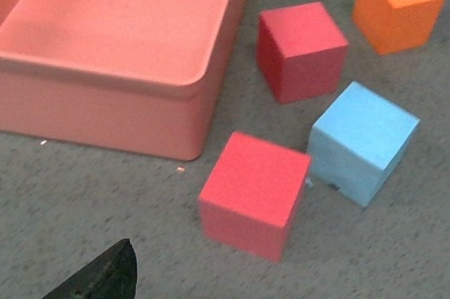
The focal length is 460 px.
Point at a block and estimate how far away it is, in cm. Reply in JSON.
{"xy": [300, 49], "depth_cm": 38.7}
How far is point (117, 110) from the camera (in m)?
0.327
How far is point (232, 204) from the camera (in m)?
0.296
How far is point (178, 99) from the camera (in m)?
0.307
